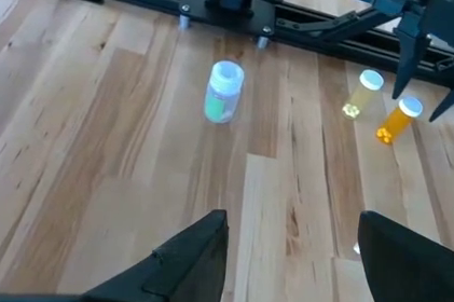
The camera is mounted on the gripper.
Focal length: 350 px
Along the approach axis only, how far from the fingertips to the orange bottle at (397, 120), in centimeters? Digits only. 31.0
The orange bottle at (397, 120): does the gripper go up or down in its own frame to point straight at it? down
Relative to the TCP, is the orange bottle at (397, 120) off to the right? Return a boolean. true
